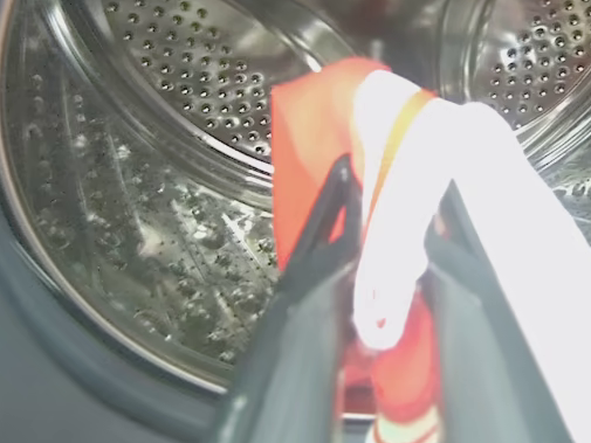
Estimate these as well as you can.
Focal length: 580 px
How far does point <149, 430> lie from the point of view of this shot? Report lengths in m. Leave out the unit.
0.262
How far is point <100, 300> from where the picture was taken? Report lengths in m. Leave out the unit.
0.265
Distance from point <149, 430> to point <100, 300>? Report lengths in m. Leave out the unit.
0.056
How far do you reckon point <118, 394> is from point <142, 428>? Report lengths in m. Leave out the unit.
0.018
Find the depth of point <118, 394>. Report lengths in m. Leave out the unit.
0.256
